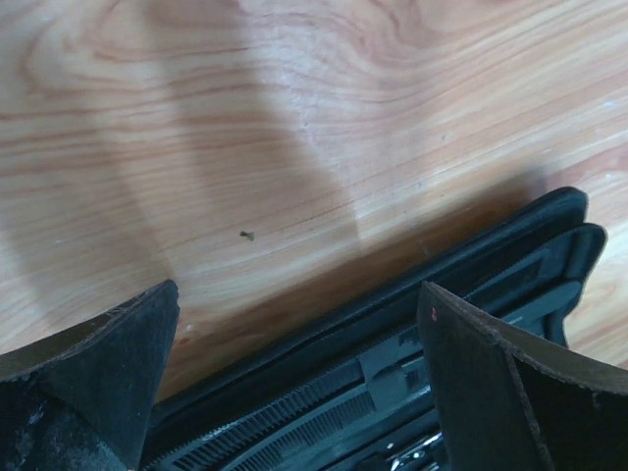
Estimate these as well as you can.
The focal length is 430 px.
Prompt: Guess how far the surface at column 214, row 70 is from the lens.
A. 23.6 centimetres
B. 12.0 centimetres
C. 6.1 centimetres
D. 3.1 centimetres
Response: B. 12.0 centimetres

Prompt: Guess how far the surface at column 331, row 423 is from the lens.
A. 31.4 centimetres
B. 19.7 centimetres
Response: B. 19.7 centimetres

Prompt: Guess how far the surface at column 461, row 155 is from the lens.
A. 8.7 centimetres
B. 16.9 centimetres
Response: B. 16.9 centimetres

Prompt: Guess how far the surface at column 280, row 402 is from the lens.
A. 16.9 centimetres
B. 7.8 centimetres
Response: A. 16.9 centimetres

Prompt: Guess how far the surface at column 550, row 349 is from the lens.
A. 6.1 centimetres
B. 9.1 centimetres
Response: B. 9.1 centimetres

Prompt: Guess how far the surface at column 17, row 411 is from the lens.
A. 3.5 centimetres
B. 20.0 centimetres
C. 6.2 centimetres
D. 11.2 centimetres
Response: C. 6.2 centimetres

